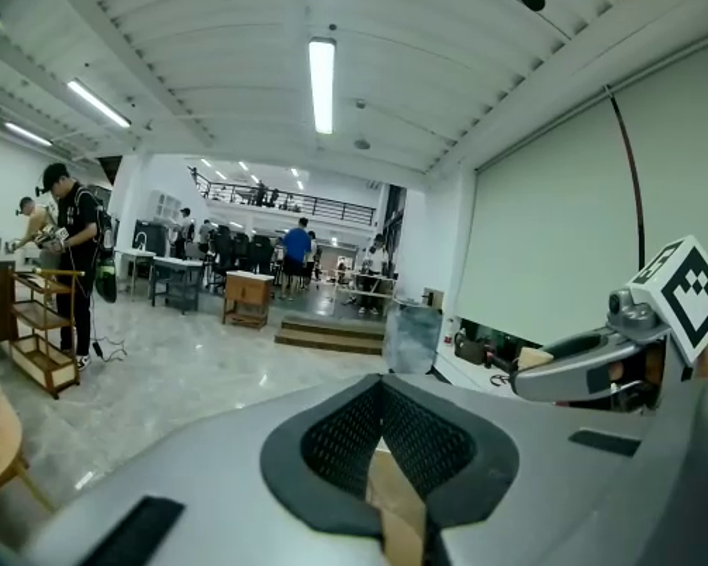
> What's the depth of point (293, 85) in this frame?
164 cm
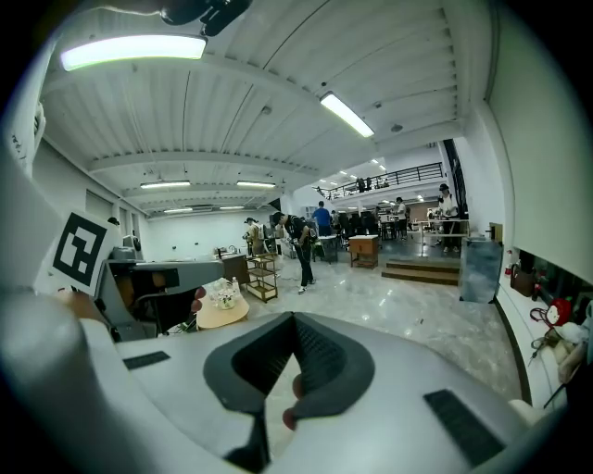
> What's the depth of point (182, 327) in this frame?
123 cm
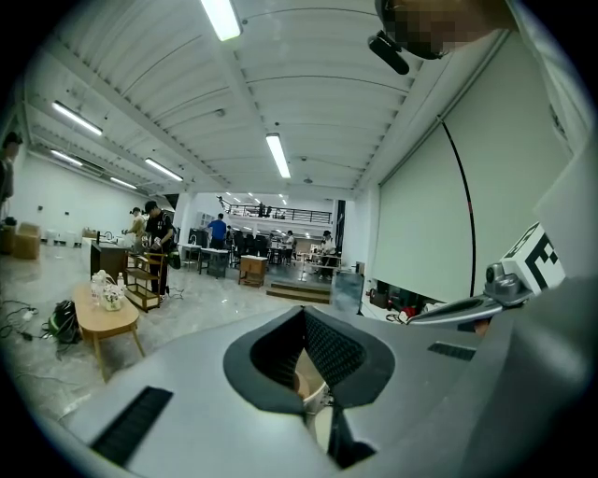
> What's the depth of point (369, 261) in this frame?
234 cm
